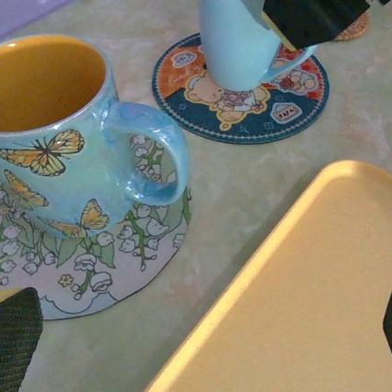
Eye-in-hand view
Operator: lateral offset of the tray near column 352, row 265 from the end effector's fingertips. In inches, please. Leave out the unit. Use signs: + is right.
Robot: 3.9
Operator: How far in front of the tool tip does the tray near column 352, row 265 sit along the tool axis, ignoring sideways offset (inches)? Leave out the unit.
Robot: 4.7
